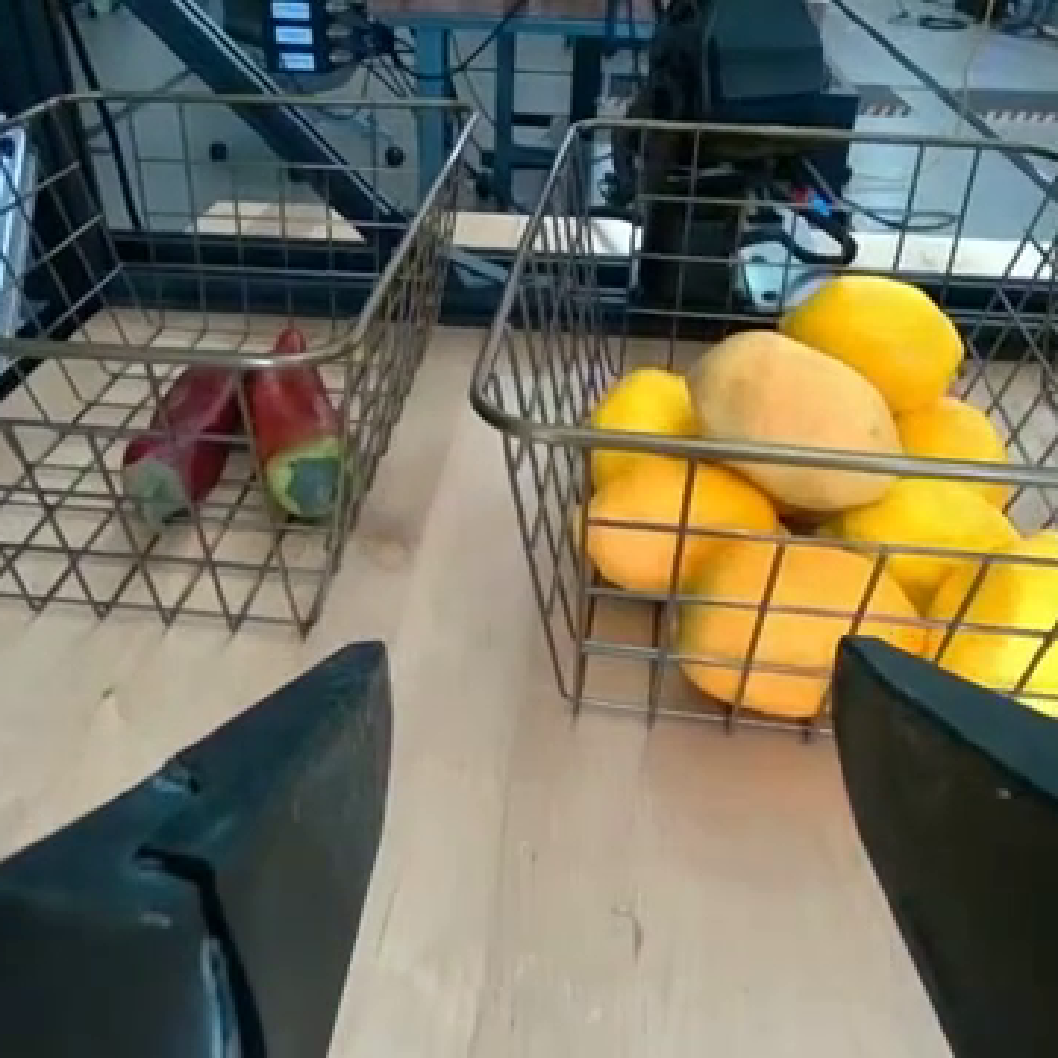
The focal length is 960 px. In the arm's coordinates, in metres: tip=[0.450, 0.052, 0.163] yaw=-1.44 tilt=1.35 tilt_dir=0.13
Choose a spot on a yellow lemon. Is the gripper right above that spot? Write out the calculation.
Yellow lemon: pixel (871, 318)
Where the gripper would land: below the picture
Error right in the picture ≈ 0.124 m
Error up in the picture ≈ 0.262 m
Picture right, in the arm's axes = (cos(yaw), sin(yaw)) = (cos(-1.44), sin(-1.44)) = (0.130, -0.991)
Picture up, in the arm's axes = (-sin(yaw), cos(yaw)) = (0.991, 0.130)
Move = error right × picture right + error up × picture up = 0.124 × (0.130, -0.991) + 0.262 × (0.991, 0.130) = (0.276, -0.089) m
Goal = tip + move = (0.450, 0.052) + (0.276, -0.089) = (0.726, -0.037) m
Length of the move = √(0.276² + (-0.089)²) = 0.290 m
Lined up (within 0.02 m)? 0.290 ≥ 0.02, so no
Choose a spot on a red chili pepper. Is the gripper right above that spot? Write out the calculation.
Red chili pepper: pixel (289, 401)
Where the gripper would land: below the picture
Error right in the picture ≈ -0.104 m
Error up in the picture ≈ 0.286 m
Picture right, in the arm's axes = (cos(yaw), sin(yaw)) = (cos(-1.44), sin(-1.44)) = (0.130, -0.991)
Picture up, in the arm's axes = (-sin(yaw), cos(yaw)) = (0.991, 0.130)
Move = error right × picture right + error up × picture up = -0.104 × (0.130, -0.991) + 0.286 × (0.991, 0.130) = (0.270, 0.140) m
Goal = tip + move = (0.450, 0.052) + (0.270, 0.140) = (0.720, 0.192) m
Length of the move = √(0.270² + 0.140²) = 0.304 m
Lined up (within 0.02 m)? 0.304 ≥ 0.02, so no
